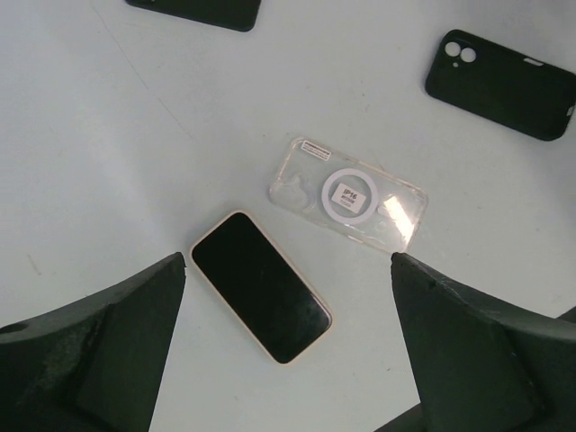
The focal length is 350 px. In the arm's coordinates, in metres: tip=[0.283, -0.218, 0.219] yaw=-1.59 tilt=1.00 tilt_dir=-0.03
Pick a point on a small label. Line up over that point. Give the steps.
Small label: at (346, 197)
Spot straight below the gripper: (287, 260)
Error right in the picture ≈ 0.061 m
Error up in the picture ≈ 0.061 m
Picture right, in the arm's axes = (cos(yaw), sin(yaw)) = (cos(-1.59), sin(-1.59)) = (-0.019, -1.000)
Picture up, in the arm's axes = (-sin(yaw), cos(yaw)) = (1.000, -0.019)
Move = error right · picture right + error up · picture up = 0.061 · (-0.019, -1.000) + 0.061 · (1.000, -0.019) = (0.060, -0.062) m
Target = tip + move = (0.283, -0.218) + (0.060, -0.062) = (0.343, -0.280) m
Length of the move = √(0.060² + (-0.062)²) = 0.086 m
Lined up already (within 0.02 m)? 0.086 ≥ 0.02, so no
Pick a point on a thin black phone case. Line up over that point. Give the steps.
Thin black phone case: at (526, 94)
Spot straight below the gripper: (287, 260)
Error right in the picture ≈ 0.253 m
Error up in the picture ≈ 0.168 m
Picture right, in the arm's axes = (cos(yaw), sin(yaw)) = (cos(-1.59), sin(-1.59)) = (-0.019, -1.000)
Picture up, in the arm's axes = (-sin(yaw), cos(yaw)) = (1.000, -0.019)
Move = error right · picture right + error up · picture up = 0.253 · (-0.019, -1.000) + 0.168 · (1.000, -0.019) = (0.163, -0.256) m
Target = tip + move = (0.283, -0.218) + (0.163, -0.256) = (0.446, -0.474) m
Length of the move = √(0.163² + (-0.256)²) = 0.303 m
Lined up already (within 0.02 m)? 0.303 ≥ 0.02, so no
